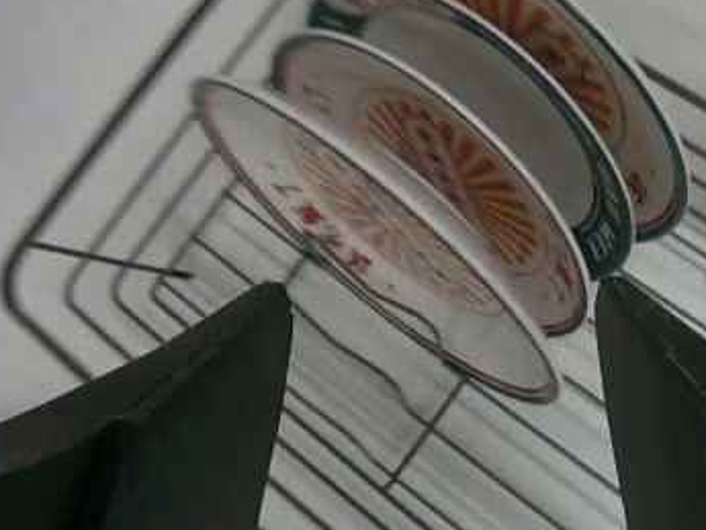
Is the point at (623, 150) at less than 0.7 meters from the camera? Yes
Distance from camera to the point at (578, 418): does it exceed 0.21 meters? Yes
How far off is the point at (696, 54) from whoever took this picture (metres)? 0.419
